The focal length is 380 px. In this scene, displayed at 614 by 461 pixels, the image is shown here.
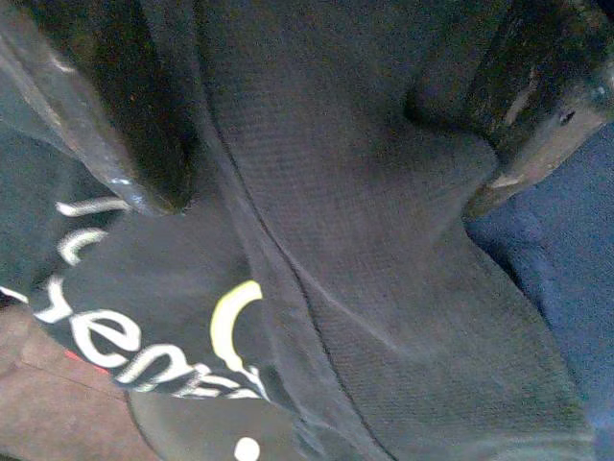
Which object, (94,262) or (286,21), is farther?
(94,262)

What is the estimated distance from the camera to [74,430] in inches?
29.52

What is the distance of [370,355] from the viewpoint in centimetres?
10.5

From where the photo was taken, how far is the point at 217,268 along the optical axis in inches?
4.65

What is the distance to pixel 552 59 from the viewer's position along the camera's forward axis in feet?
0.200

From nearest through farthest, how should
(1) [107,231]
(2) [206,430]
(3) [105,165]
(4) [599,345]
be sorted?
(3) [105,165] < (4) [599,345] < (1) [107,231] < (2) [206,430]

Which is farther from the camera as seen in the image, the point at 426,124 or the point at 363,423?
the point at 363,423

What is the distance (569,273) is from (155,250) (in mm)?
114

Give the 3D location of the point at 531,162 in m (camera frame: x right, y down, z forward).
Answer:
(0.044, -0.014, 0.073)

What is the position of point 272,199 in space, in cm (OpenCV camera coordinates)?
(-0.7, -0.7, 7.9)

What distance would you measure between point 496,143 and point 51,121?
0.268ft

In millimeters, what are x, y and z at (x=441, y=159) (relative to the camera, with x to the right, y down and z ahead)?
(28, -15, 79)

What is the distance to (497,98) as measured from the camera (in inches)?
2.95

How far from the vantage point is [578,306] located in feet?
0.306

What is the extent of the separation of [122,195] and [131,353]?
0.088 meters

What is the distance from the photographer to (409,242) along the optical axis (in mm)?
83

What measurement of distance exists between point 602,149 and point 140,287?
13.1 centimetres

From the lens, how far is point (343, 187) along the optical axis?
76mm

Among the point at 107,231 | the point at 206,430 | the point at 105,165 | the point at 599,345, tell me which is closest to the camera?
the point at 105,165

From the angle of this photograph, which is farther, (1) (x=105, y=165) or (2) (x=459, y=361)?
(2) (x=459, y=361)

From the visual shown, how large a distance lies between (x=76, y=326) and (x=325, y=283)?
0.102 meters

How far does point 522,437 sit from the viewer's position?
0.106m

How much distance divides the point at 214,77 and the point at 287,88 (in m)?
0.015
